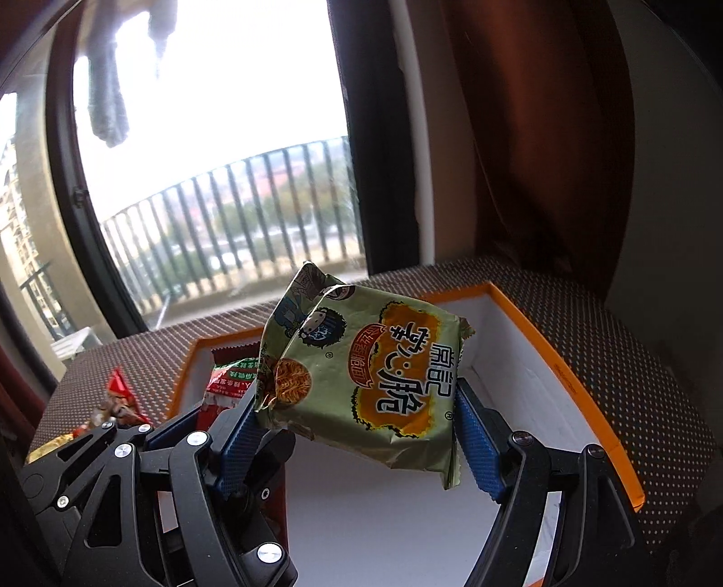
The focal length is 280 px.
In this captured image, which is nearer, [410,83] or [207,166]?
[410,83]

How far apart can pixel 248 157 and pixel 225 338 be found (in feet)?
1.434

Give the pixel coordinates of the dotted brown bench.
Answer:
(632, 343)

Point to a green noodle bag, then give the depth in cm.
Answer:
(366,384), 9.8 cm

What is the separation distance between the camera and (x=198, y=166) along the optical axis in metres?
0.462

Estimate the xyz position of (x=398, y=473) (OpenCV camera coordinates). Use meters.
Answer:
(0.033, 0.140, 0.212)

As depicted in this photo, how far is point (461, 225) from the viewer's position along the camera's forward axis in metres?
0.482

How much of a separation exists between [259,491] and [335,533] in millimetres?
140

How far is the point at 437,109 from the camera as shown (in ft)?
1.165

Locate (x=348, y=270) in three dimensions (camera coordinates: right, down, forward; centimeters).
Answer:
(-3.0, -9.8, 67.6)

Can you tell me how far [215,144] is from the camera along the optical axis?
0.444 meters

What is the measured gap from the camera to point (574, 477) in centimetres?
5.5

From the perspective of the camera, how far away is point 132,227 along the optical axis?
487 millimetres

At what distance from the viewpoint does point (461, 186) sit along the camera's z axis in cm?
43.7

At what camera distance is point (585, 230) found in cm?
32.1

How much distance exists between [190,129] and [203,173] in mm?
108

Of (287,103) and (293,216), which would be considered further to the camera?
(293,216)

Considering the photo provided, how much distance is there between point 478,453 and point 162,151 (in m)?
0.690

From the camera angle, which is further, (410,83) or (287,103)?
(287,103)
